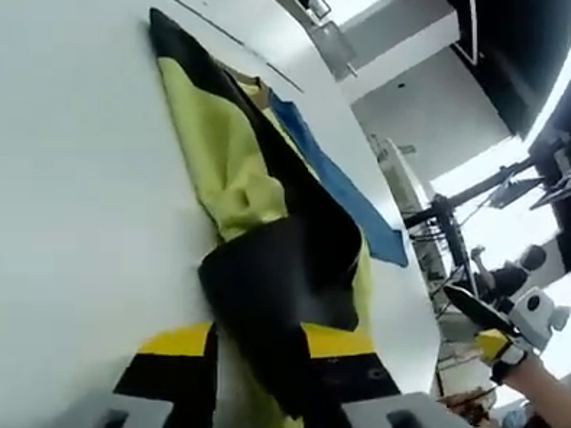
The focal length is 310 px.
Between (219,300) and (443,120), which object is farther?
(443,120)

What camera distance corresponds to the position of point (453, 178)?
4.286 meters

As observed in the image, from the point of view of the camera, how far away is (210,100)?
184 millimetres

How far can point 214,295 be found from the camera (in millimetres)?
140

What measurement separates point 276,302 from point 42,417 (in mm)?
106

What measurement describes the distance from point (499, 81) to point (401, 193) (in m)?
3.346

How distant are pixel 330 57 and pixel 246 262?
9.508 feet

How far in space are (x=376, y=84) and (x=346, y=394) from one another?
4.839 metres

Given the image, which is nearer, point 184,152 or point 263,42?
point 184,152

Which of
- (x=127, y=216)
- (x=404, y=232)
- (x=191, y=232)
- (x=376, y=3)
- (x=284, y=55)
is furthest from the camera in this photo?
(x=376, y=3)

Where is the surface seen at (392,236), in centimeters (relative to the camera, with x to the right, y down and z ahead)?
(20.8, 4.4, 56.6)

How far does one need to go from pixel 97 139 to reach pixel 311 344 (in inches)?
5.12

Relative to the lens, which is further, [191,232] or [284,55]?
[284,55]

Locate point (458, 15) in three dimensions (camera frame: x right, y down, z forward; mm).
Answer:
(2679, -2842, 3252)

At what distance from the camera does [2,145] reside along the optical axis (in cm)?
7.8

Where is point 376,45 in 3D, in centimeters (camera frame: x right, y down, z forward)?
(134.1, -232.5, 368.7)

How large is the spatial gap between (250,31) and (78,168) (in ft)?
1.347

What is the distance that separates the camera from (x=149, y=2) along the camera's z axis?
213mm

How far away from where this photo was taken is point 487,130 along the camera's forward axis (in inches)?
157.08

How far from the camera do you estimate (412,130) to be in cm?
455.2

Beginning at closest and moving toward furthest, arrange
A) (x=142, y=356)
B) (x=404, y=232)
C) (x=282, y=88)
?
(x=142, y=356)
(x=282, y=88)
(x=404, y=232)

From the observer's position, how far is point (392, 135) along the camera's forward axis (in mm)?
4702

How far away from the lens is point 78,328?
0.084 m
